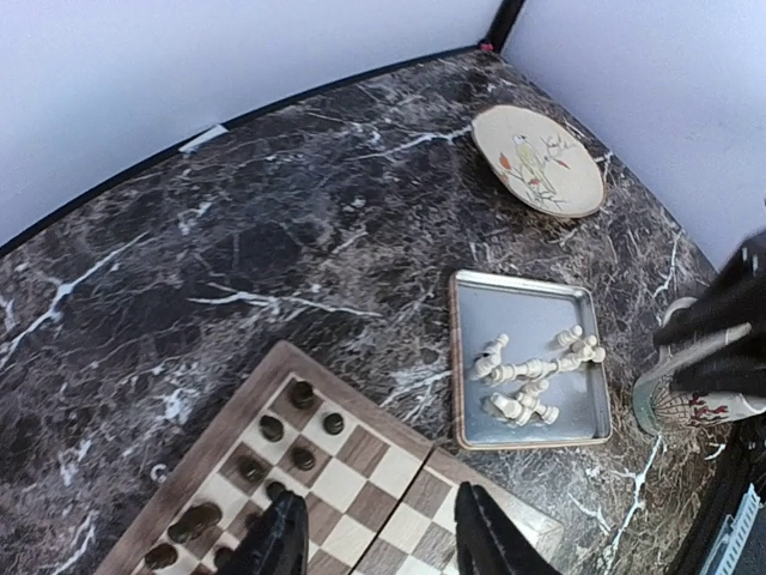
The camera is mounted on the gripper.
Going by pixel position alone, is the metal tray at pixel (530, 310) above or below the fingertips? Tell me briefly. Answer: In the shot, the metal tray at pixel (530, 310) is above the fingertips.
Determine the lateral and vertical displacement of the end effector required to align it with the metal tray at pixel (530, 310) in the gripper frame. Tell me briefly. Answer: Shift 158mm to the right and 96mm down.
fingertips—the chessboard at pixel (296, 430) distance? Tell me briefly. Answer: The chessboard sits 205mm from the gripper's fingertips.
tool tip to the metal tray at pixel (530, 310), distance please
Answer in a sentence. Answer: The distance separating the metal tray from the fingertips is 349mm.
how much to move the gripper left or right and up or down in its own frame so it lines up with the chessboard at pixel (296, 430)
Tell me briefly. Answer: You'd move 59mm to the left and 121mm down.
